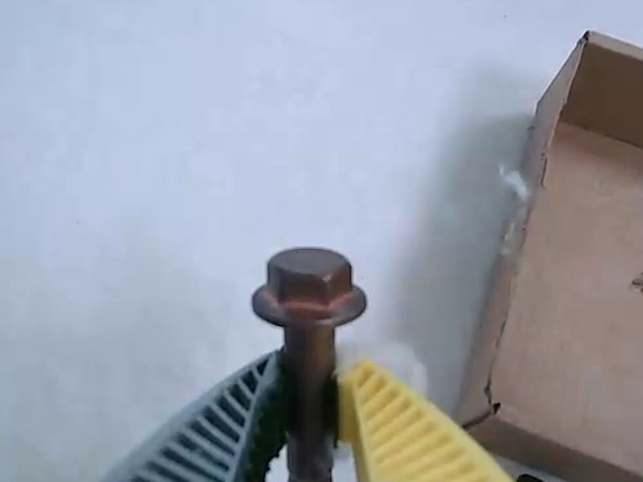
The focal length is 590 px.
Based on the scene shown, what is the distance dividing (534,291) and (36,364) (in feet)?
0.60

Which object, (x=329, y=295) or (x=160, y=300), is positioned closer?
(x=329, y=295)

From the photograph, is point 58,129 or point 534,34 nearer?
point 58,129

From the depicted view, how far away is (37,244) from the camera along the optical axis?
0.724 ft

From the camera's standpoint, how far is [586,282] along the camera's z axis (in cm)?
23.8

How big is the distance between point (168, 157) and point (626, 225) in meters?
0.20

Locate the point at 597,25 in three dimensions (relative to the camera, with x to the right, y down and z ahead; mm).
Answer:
(149, -116, 322)

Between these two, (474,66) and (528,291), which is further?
(474,66)

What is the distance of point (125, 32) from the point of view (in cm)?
27.9

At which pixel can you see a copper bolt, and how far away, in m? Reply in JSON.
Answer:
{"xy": [307, 316], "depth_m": 0.113}

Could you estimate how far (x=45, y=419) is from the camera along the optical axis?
19.0 cm

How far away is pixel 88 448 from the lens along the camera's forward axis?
18.8cm

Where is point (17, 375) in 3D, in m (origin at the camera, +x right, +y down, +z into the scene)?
(-0.100, 0.044, 0.196)

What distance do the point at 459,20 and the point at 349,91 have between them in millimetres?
81

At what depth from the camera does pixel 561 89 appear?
9.36 inches

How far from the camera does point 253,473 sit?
9.5 cm

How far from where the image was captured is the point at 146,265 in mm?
221

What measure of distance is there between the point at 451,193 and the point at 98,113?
15.4 cm
